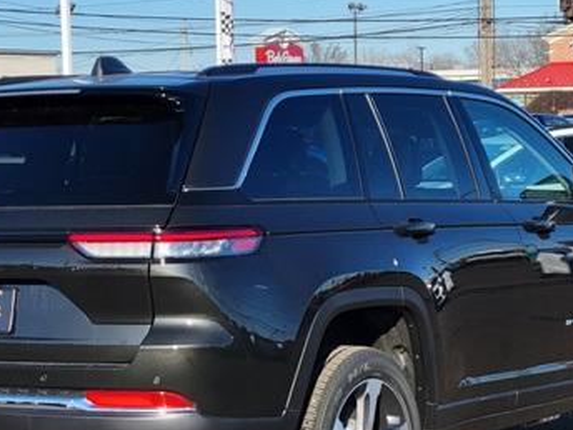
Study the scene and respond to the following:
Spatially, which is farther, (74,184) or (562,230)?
(562,230)

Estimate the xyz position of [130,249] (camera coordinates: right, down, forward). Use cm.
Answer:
(-54, 12, 529)

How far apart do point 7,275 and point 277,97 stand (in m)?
1.26

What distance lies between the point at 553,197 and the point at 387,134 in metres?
1.22

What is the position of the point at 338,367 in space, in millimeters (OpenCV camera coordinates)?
(198, 576, 5772)

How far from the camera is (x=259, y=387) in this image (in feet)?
17.7

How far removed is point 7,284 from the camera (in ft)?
18.1

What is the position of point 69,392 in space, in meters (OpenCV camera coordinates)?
(-0.77, 0.63, 5.39)

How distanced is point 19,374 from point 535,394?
2.56 metres

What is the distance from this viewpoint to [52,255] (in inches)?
213

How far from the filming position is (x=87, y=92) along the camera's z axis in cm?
574

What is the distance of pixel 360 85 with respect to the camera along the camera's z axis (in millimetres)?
6424

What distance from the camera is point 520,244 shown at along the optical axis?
268 inches

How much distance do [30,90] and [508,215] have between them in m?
2.23

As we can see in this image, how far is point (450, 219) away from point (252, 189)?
1.18m

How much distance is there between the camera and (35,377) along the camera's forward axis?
5446mm

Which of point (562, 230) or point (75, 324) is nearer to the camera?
point (75, 324)

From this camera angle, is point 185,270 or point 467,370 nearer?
point 185,270

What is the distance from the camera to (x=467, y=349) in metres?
6.45

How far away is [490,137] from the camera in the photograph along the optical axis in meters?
7.05

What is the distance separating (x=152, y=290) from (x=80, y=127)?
0.83 m
